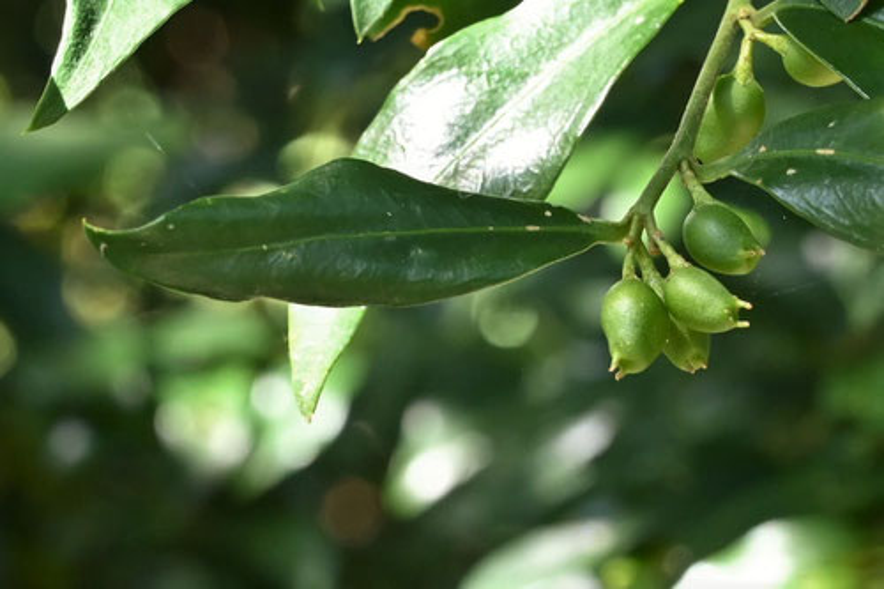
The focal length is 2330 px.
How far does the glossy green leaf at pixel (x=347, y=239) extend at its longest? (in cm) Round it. 5
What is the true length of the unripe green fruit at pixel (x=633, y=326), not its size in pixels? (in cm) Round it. 1
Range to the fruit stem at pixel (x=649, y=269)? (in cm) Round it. 26
